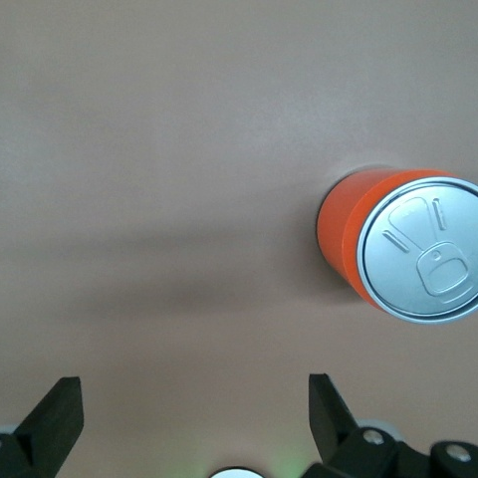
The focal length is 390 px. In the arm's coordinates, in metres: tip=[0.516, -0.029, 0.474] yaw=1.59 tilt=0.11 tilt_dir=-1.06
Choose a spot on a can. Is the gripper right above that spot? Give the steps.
Can: pixel (419, 239)
Spot straight below the gripper: (239, 228)
Error right in the picture ~ 0.208 m
Error up in the picture ~ 0.012 m (as if seen from straight overhead; perspective puts the point's pixel below the landing spot)
Picture right, in the arm's axes = (cos(yaw), sin(yaw)) = (cos(1.59), sin(1.59)) = (-0.019, 1.000)
Picture up, in the arm's axes = (-sin(yaw), cos(yaw)) = (-1.000, -0.019)
Move = error right * picture right + error up * picture up = 0.208 * (-0.019, 1.000) + 0.012 * (-1.000, -0.019) = (-0.016, 0.208) m
New position = tip + move = (0.516, -0.029) + (-0.016, 0.208) = (0.500, 0.179) m
Distance to move = sqrt((-0.016)**2 + 0.208**2) = 0.209 m
Lined up (within 0.02 m)? 0.209 >= 0.02, so no
